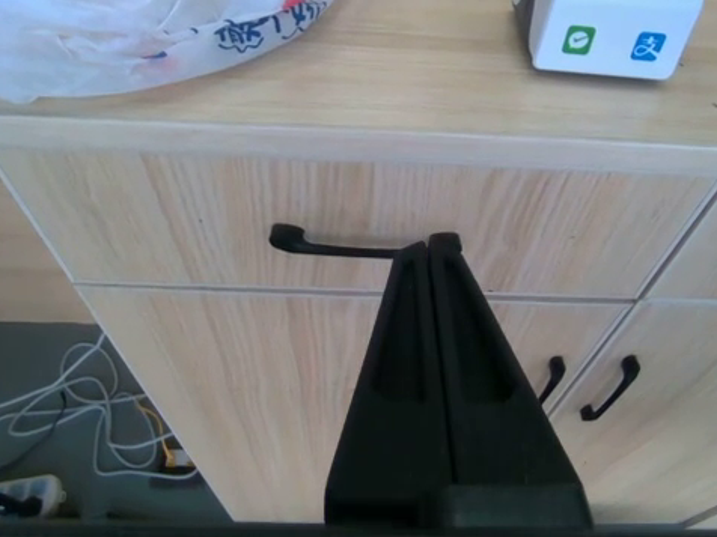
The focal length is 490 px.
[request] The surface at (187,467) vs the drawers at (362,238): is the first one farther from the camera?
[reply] yes
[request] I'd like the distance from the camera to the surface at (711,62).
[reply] Looks like 33.1 centimetres.
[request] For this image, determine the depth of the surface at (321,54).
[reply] Its depth is about 31.6 centimetres.
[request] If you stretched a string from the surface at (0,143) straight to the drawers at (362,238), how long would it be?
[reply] approx 20.8 centimetres
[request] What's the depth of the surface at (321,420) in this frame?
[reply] 56.8 centimetres.
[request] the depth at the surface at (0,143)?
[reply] I'd say 28.5 centimetres.
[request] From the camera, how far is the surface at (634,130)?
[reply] That's 27.8 centimetres.
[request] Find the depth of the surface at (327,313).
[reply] Its depth is about 40.4 centimetres.
